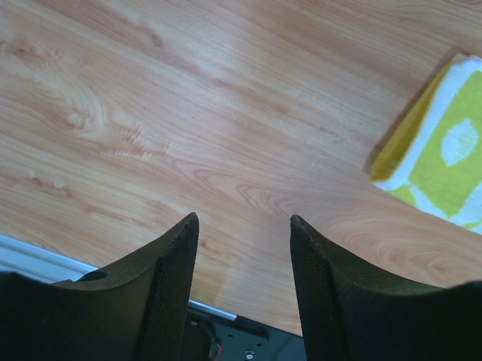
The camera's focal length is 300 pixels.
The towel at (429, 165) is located eight inches from the end effector's fingertips.
